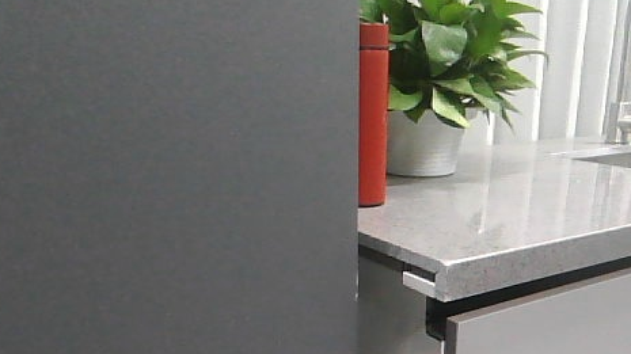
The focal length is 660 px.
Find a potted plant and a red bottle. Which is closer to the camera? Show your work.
Potted plant: pixel (452, 37), depth ~ 99.0 cm
Red bottle: pixel (373, 33), depth ~ 82.1 cm
Comparison: 82.1 < 99.0
Closer: red bottle
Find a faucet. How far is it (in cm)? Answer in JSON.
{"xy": [622, 122], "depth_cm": 162.9}
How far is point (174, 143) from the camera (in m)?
0.401
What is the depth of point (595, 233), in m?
0.780
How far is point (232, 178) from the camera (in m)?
0.434
